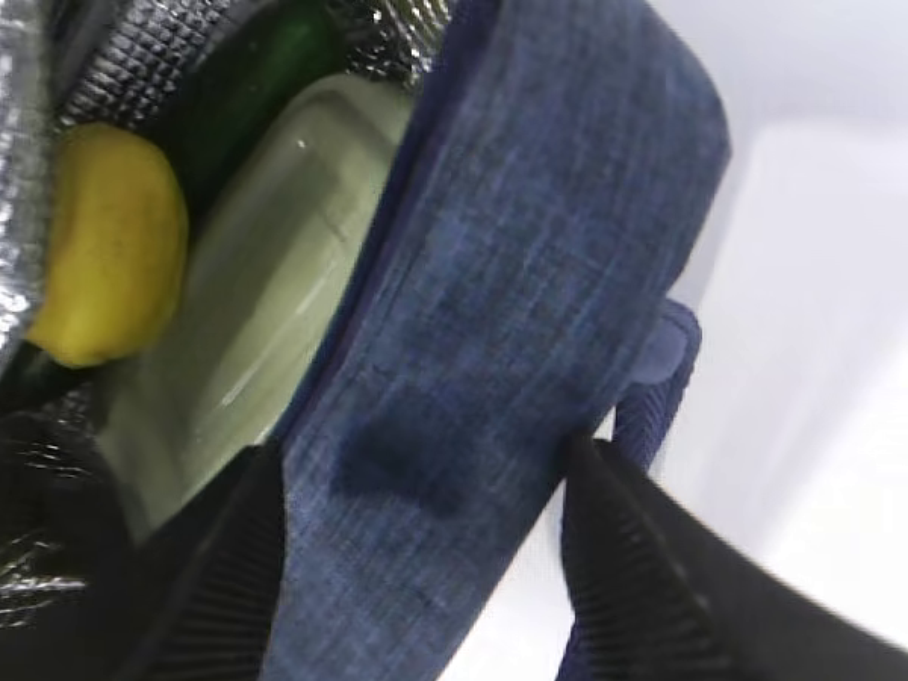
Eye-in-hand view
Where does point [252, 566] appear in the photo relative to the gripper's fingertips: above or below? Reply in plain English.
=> In the photo, point [252, 566] is below the gripper's fingertips.
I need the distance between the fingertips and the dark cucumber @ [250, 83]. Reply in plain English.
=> That's about 17.9cm.
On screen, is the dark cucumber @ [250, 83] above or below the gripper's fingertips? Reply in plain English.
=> In the picture, the dark cucumber @ [250, 83] is above the gripper's fingertips.
